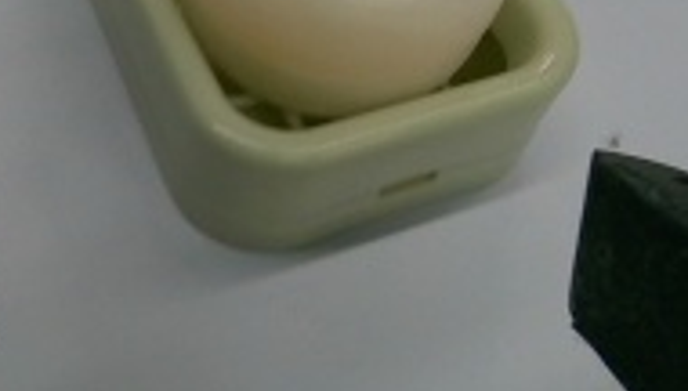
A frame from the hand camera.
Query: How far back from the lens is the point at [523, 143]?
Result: It's roughly 0.175 m from the lens.
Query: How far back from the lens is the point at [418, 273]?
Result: It's roughly 0.171 m from the lens.
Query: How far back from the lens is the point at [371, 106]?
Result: It's roughly 0.152 m from the lens.
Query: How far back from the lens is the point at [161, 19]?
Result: It's roughly 0.148 m from the lens.
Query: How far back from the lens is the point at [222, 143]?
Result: It's roughly 0.139 m from the lens.
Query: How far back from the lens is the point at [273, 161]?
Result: It's roughly 0.140 m from the lens.
